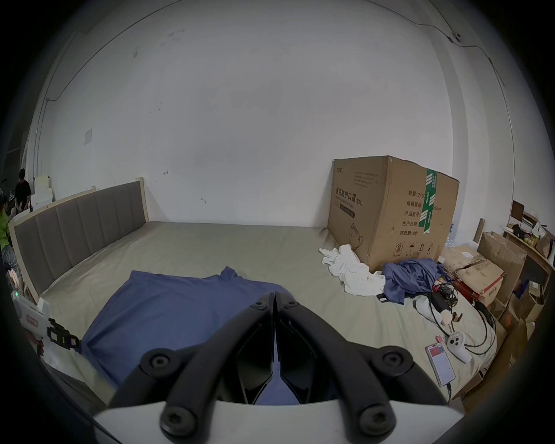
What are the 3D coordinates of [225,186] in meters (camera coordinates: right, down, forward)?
(-0.368, -0.259, 1.110)

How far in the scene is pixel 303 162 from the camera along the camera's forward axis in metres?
1.061

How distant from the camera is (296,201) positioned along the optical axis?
1.148 meters

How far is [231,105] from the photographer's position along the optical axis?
924mm

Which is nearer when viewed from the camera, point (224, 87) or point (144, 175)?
point (224, 87)

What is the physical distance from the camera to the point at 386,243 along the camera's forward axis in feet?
1.863

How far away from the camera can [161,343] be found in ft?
0.916

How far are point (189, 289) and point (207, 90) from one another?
1.271 metres

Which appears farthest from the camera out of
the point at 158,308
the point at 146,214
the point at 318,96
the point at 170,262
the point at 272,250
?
the point at 146,214

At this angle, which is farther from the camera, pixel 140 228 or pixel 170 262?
pixel 140 228

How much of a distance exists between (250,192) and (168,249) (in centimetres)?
65.2

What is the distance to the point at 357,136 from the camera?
98.6 cm

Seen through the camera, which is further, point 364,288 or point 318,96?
point 318,96

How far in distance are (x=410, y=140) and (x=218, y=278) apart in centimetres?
163.6

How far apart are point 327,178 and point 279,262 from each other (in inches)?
27.68

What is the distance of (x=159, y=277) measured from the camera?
0.527 meters

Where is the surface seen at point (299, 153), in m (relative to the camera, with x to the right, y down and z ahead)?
(0.148, -0.466, 1.040)

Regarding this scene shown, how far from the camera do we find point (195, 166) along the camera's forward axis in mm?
1060

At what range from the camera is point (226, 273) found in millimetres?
562

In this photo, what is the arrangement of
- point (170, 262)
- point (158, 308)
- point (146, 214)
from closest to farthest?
point (158, 308), point (170, 262), point (146, 214)

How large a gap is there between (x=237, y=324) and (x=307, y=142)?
113.8 centimetres

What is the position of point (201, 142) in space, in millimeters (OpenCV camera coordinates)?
(-547, -569, 1006)

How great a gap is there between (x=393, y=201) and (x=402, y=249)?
23.5cm
